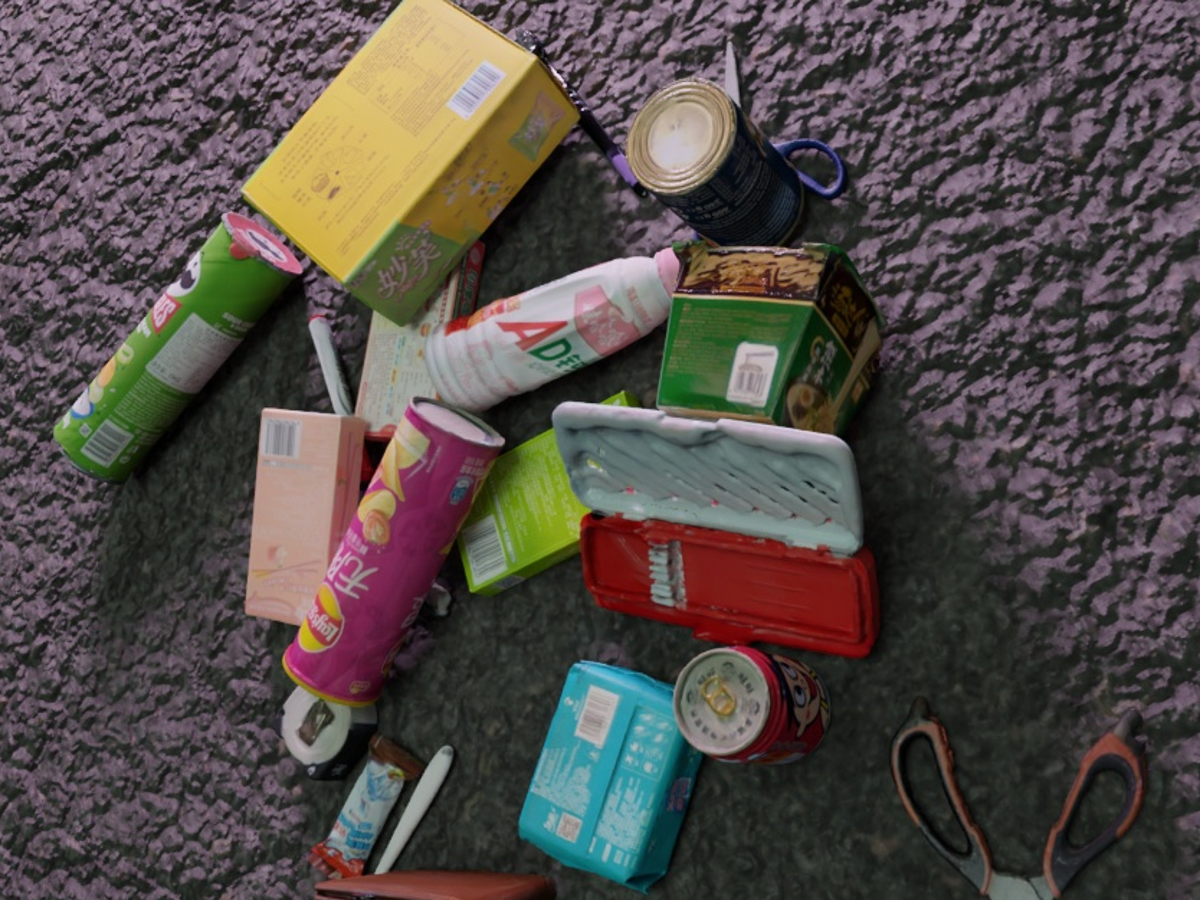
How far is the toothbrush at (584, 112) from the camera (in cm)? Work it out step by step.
Edges: (522, 32), (644, 196)
Physical size across the line of sight ≈ 15.0 cm
Size in pixels = √((644 - 522)² + (196 - 32)²) = 204 px
Focal length ≈ 1320 px
Depth = focal length × physical size / size in pixels = 1320 × 15.0 / 204 = 97.1 cm
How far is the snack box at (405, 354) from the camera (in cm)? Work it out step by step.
Edges: (472, 246), (388, 440)
Physical size across the line of sight ≈ 15.7 cm
Size in pixels = √((472 - 388)² + (440 - 246)²) = 211 px
Depth = focal length × physical size / size in pixels = 1320 × 15.7 / 211 = 98.2 cm
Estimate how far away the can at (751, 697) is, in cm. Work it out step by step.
Edges: (672, 704), (830, 704)
Physical size across the line of sight ≈ 9.2 cm
Size in pixels = 830 - 672 = 158 px
Depth = focal length × physical size / size in pixels = 1320 × 9.2 / 158 = 76.9 cm
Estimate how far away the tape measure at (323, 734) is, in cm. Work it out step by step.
Edges: (279, 730), (376, 730)
Physical size across the line of sight ≈ 6.9 cm
Size in pixels = 376 - 279 = 97 px
Depth = focal length × physical size / size in pixels = 1320 × 6.9 / 97 = 93.9 cm
